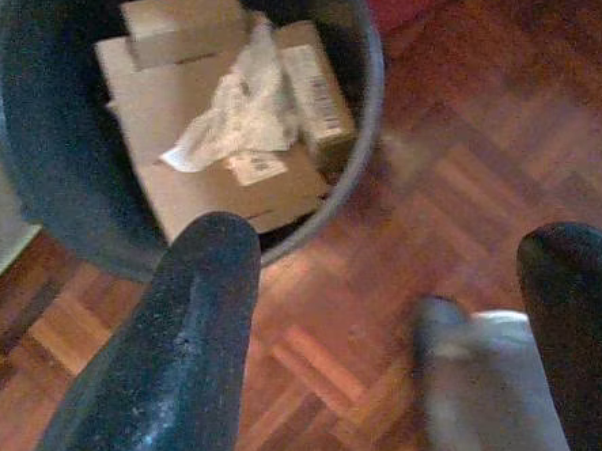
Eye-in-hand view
Q: Which is closest to the camera between the spot at [131, 160] and the spot at [485, 167]?
A: The nearer one is the spot at [131, 160].
Q: Which is closest to the camera between the spot at [473, 204] and the spot at [162, 147]?
A: The nearer one is the spot at [162, 147].
Q: Which is closest to the camera between the spot at [368, 347] and the spot at [216, 129]?
A: The nearer one is the spot at [216, 129].
Q: If you measured straight from the spot at [493, 216] to the spot at [216, 129] with a ruler, what would you get?
A: Roughly 0.349 metres in a straight line.
Q: Work out how far the spot at [493, 216] is from the camera's viewpoint.
A: About 0.666 metres from the camera.
